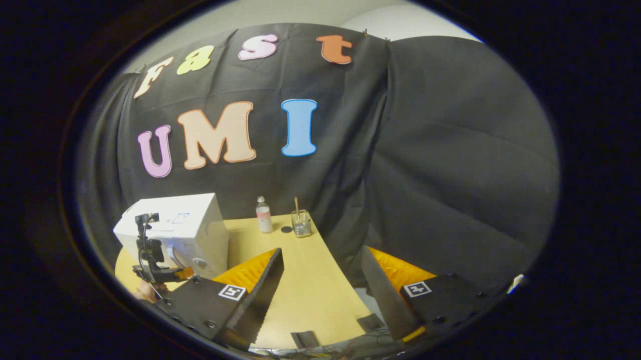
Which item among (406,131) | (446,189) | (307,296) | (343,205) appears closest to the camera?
(307,296)

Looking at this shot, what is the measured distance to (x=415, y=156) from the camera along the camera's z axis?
0.584 meters

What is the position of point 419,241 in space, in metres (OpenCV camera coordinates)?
(0.442, 0.282, 0.570)

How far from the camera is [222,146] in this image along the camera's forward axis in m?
0.589

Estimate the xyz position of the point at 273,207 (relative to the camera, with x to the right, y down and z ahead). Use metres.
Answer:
(-0.243, 0.130, 0.807)

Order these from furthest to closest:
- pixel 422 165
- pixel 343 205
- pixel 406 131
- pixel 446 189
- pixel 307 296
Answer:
1. pixel 343 205
2. pixel 406 131
3. pixel 422 165
4. pixel 446 189
5. pixel 307 296

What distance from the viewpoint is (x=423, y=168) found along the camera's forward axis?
54.8cm

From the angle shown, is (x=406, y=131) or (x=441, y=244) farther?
(x=406, y=131)

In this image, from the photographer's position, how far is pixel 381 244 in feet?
2.884

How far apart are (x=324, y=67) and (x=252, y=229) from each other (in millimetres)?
959

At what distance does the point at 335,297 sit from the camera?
14.55 inches

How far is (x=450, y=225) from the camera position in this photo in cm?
41.9

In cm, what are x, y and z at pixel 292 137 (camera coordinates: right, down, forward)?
(-12.3, -24.2, 67.9)

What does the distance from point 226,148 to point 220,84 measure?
13.74 inches

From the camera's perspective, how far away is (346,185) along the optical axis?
0.882m

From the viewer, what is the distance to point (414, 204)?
1.984 feet

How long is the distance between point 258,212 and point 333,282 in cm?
44.4

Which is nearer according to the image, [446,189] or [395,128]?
[446,189]

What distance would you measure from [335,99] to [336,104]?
0.033 meters

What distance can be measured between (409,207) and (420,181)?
147mm

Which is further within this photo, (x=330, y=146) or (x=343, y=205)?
(x=343, y=205)

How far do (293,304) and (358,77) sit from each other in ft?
3.604

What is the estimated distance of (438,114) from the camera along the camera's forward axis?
440 millimetres
